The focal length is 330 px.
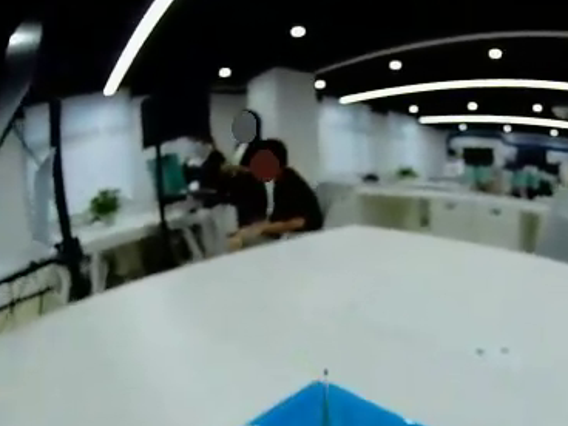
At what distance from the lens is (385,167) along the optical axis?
5.107 meters

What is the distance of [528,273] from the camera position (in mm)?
522

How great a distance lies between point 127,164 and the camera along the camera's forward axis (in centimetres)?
374.6

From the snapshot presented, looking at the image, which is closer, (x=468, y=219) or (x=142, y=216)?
(x=468, y=219)

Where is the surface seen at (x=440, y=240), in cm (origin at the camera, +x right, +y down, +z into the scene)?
(43.3, 6.0, 83.6)

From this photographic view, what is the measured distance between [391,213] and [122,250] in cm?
225.2

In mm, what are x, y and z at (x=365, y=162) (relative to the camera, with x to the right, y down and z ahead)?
(1241, -826, 5027)

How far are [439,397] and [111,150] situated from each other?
13.936ft

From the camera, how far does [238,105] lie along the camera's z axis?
14.173 feet

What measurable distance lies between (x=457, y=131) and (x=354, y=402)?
5428 mm

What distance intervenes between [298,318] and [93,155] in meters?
4.040

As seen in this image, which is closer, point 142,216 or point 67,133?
point 142,216

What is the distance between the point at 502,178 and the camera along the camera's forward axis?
3.334m

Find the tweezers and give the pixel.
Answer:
[324,417]

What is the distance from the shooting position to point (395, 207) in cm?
278.3

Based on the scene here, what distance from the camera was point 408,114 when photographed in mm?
5117

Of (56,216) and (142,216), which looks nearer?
(56,216)

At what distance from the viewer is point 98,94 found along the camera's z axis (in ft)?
11.726
